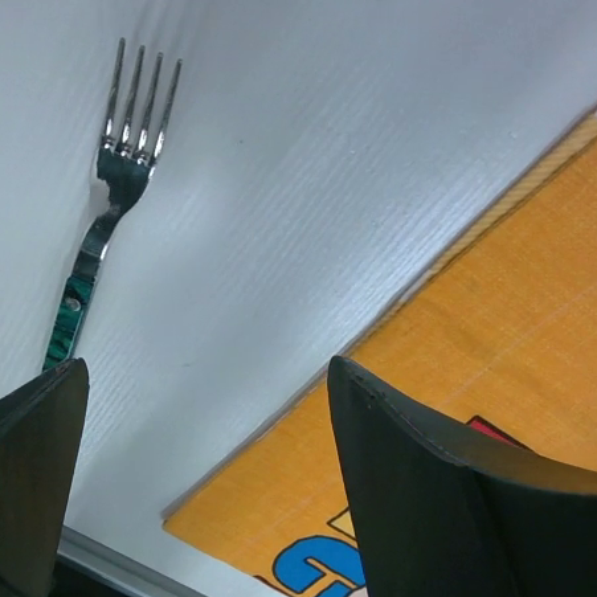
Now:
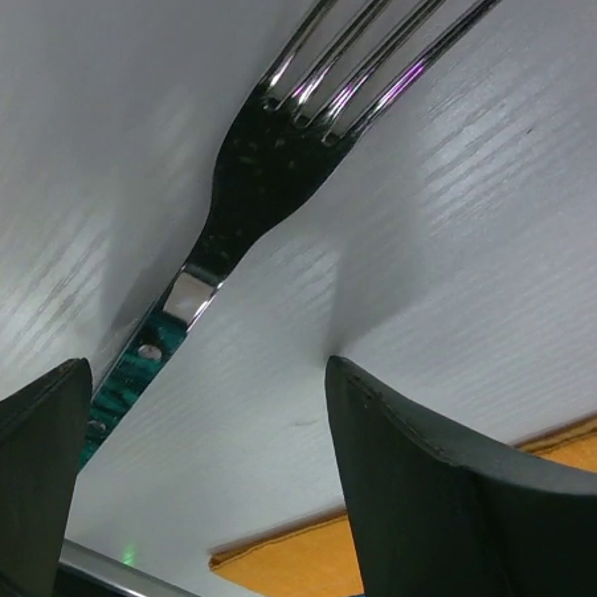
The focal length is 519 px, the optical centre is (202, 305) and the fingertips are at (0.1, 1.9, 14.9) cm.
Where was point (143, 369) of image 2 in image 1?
[72, 319]
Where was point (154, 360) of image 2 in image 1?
[77, 310]
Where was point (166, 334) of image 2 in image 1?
[80, 287]
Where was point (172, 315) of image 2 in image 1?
[83, 273]
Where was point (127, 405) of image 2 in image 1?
[67, 351]
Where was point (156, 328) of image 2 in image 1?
[74, 285]
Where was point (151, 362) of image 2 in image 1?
[75, 311]
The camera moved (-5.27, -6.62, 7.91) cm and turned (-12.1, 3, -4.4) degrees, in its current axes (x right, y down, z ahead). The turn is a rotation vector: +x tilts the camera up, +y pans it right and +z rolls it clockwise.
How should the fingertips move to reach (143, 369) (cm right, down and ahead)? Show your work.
Same point in image 1: (72, 319)
Lens distortion: small
With the camera's turn undone = (72, 319) rotated by (12.1, -3, 4.4) degrees = (43, 196)
Parallax in y = 196 - 369 = -173 px
Pixels from centre = 196 - 305 = -109 px
Depth = (focal length * move down - pixels from centre * move ahead) / parallax = (519 * (-6.62) - (-109) * 7.91) / (-173) = (-3435.78 - (-862.19)) / (-173) = -2573.59 / (-173) = 14.9 cm
Right of the camera = (x - centre x) * depth / focal length = (143 - 202) * 14.9 / 519 = -1.7 cm
Down from the camera = (y - centre y) * depth / focal length = (369 - 305) * 14.9 / 519 = 1.8 cm
Offset = (right, down, depth) - fingertips = (-1.7, 1.8, 14.9) - (0.1, 1.9, 14.9) = (-1.8, -0.1, 0.0) cm
Between the fingers? yes
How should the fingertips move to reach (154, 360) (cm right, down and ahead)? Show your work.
Same point in image 1: (77, 310)
Lens distortion: small
With the camera's turn undone = (77, 310) rotated by (12.1, -3, 4.4) degrees = (49, 187)
Parallax in y = 187 - 360 = -173 px
Pixels from centre = 187 - 305 = -118 px
Depth = (focal length * move down - pixels from centre * move ahead) / parallax = (519 * (-6.62) - (-118) * 7.91) / (-173) = (-3435.78 - (-933.38)) / (-173) = -2502.4 / (-173) = 14.5 cm
Right of the camera = (x - centre x) * depth / focal length = (154 - 202) * 14.5 / 519 = -1.3 cm
Down from the camera = (y - centre y) * depth / focal length = (360 - 305) * 14.5 / 519 = 1.5 cm
Offset = (right, down, depth) - fingertips = (-1.3, 1.5, 14.5) - (0.1, 1.9, 14.9) = (-1.4, -0.4, -0.4) cm
Between the fingers? yes
